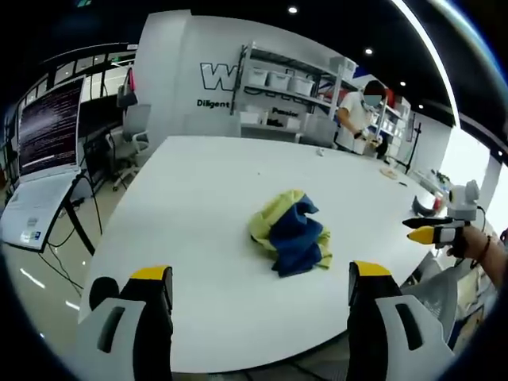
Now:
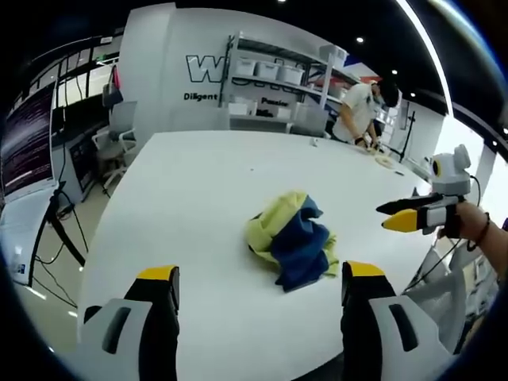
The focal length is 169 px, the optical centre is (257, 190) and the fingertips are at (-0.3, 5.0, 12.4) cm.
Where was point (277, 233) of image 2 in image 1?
[275, 222]
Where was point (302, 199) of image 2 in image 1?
[299, 196]
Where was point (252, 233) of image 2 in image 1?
[254, 223]
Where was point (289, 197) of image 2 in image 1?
[288, 194]
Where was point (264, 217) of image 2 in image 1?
[265, 209]
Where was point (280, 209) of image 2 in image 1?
[279, 204]
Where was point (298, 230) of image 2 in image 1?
[294, 221]
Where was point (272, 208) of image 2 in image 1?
[273, 202]
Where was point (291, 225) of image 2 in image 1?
[288, 216]
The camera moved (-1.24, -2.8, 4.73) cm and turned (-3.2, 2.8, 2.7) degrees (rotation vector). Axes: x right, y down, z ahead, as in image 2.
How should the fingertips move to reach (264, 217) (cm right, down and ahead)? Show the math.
Same point in image 1: (265, 209)
Lens distortion: small
With the camera's turn undone = (265, 209) rotated by (3.2, -2.8, -2.7) degrees = (257, 199)
Parallax in y = 199 - 217 = -18 px
Pixels from centre = 199 - 190 = 9 px
Depth = (focal length * move down - pixels from centre * move ahead) / parallax = (169 * (-2.8) - 9 * 4.73) / (-18) = (-473.2 - 42.57) / (-18) = -515.77 / (-18) = 28.7 cm
Right of the camera = (x - centre x) * depth / focal length = (264 - 257) * 28.7 / 169 = 1.2 cm
Down from the camera = (y - centre y) * depth / focal length = (217 - 190) * 28.7 / 169 = 4.6 cm
Offset = (right, down, depth) - fingertips = (1.2, 4.6, 28.7) - (-0.3, 5.0, 12.4) = (1.5, -0.4, 16.3) cm
Between the fingers? no
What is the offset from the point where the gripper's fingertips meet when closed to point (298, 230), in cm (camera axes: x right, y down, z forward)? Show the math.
Same point in image 1: (294, 221)
Lens distortion: too large to triangulate
Depth by eye ~ 26.1 cm
Right of the camera ~ 6.6 cm
Down from the camera ~ 6.5 cm
Offset = (right, down, depth) - fingertips = (6.6, 6.5, 26.1) - (-0.3, 5.0, 12.4) = (6.9, 1.5, 13.7) cm
Between the fingers? no
